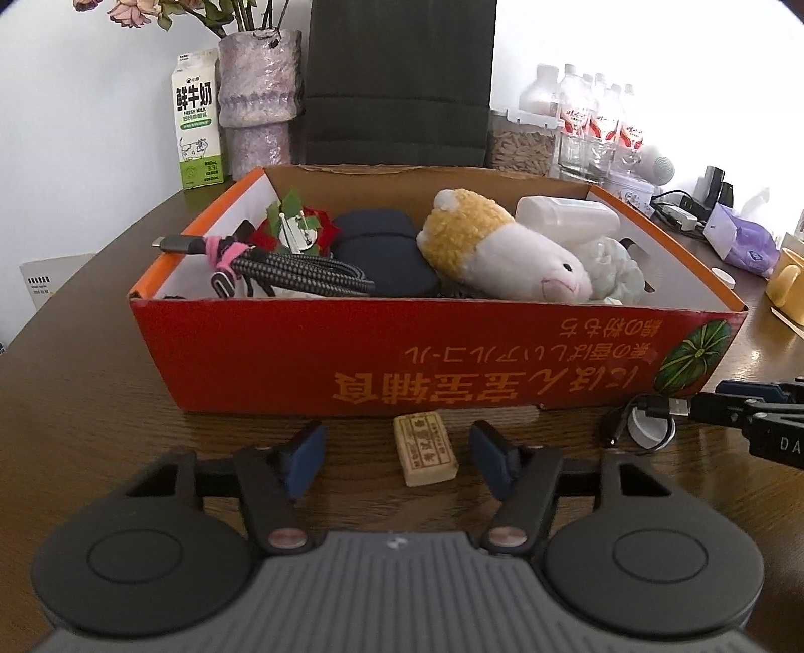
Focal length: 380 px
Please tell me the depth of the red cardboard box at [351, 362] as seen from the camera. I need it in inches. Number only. 6.0
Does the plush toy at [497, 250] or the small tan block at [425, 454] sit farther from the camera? plush toy
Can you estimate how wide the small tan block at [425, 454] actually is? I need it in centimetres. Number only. 2.3
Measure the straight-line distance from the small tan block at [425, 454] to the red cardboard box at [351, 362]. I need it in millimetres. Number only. 50
